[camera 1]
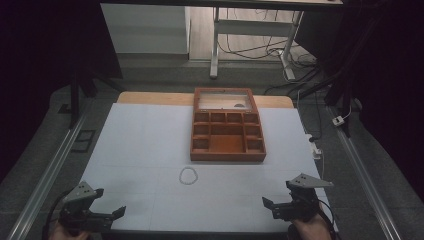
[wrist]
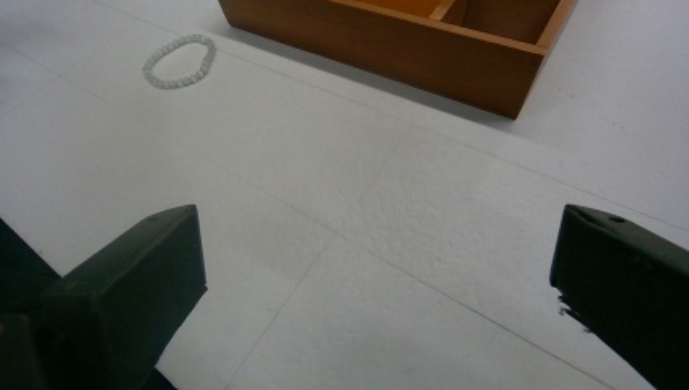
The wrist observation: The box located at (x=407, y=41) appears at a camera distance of 228 millimetres.
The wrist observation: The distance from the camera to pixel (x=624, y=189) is 199 millimetres.
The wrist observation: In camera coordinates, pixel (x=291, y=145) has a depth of 242 millimetres.
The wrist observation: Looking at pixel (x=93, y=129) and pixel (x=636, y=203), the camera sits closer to pixel (x=636, y=203).
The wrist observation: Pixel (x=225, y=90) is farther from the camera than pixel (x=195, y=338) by 95 millimetres.
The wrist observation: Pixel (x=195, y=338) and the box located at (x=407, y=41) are 216 millimetres apart.
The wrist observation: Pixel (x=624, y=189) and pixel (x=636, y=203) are 10 millimetres apart.
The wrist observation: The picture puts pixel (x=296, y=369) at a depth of 171 millimetres.
